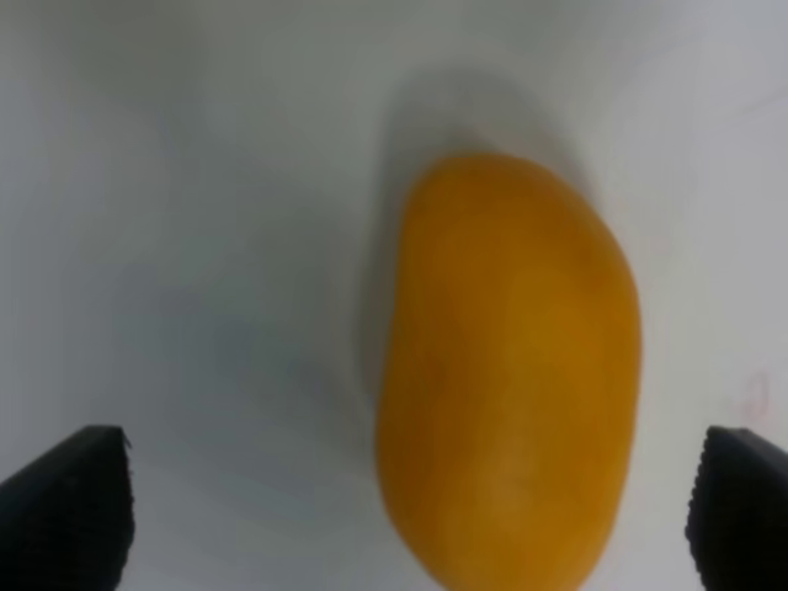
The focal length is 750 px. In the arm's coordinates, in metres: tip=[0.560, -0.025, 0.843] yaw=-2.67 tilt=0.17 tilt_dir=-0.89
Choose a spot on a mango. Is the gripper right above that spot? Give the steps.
Mango: pixel (506, 368)
Where the gripper would land: (407, 367)
Error right in the picture ≈ 0.022 m
Error up in the picture ≈ 0.003 m
Picture right, in the arm's axes = (cos(yaw), sin(yaw)) = (cos(-2.67), sin(-2.67)) = (-0.891, -0.454)
Picture up, in the arm's axes = (-sin(yaw), cos(yaw)) = (0.454, -0.891)
Move = error right × picture right + error up × picture up = 0.022 × (-0.891, -0.454) + 0.003 × (0.454, -0.891) = (-0.018, -0.013) m
Target = tip + move = (0.560, -0.025) + (-0.018, -0.013) = (0.542, -0.038) m
Distance to move = √((-0.018)² + (-0.013)²) = 0.022 m
Lined up (within 0.02 m)? 0.022 ≥ 0.02, so no
